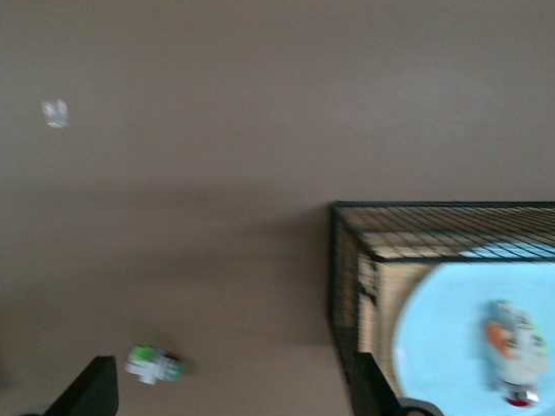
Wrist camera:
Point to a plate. (443, 343)
